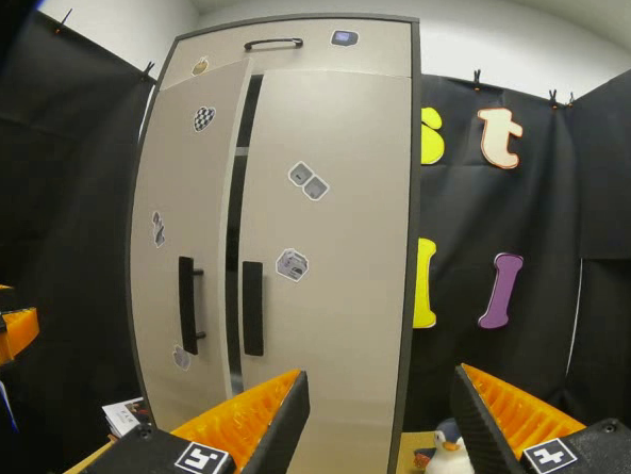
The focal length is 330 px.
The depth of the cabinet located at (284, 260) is 44.2 cm.
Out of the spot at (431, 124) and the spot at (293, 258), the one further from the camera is the spot at (431, 124).
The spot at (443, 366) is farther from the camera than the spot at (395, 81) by 43.9 cm.
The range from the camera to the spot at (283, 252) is 44.3 cm.
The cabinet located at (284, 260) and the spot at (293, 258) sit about 1.2 cm from each other.
